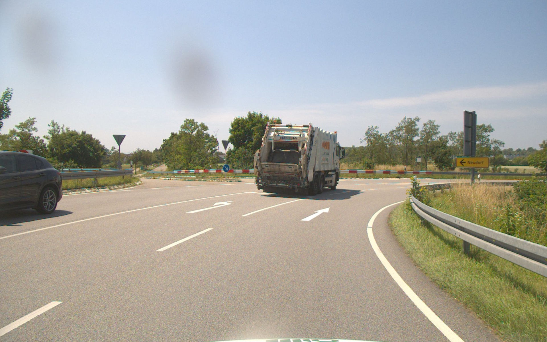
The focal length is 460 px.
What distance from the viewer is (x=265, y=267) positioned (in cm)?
705

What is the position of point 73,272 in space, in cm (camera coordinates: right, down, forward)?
(-284, 138, 639)

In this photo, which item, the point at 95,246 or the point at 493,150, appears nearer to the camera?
the point at 95,246

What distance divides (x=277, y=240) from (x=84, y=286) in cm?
448

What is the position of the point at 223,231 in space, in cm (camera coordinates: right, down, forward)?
(-127, 140, 1069)

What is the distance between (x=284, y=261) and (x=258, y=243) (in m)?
1.67

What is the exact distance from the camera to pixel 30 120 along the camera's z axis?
73.9 m

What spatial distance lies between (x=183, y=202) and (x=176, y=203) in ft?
2.19

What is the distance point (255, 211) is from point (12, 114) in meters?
19.6

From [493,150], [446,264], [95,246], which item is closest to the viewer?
[446,264]

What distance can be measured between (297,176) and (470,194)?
8038mm

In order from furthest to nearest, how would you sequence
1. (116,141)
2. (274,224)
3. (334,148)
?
(116,141), (334,148), (274,224)

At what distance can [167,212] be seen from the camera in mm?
14251

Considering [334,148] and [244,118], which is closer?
[334,148]

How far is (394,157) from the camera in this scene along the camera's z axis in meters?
62.9

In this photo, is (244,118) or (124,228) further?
(244,118)

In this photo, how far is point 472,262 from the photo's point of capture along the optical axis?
6.28 meters

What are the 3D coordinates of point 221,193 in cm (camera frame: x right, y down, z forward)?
(-283, 120, 2299)

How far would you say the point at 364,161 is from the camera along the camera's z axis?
5448 cm

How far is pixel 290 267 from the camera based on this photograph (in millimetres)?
7077

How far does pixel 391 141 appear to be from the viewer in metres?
61.5

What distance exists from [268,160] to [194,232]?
13428 millimetres

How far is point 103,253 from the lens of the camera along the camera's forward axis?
789 centimetres
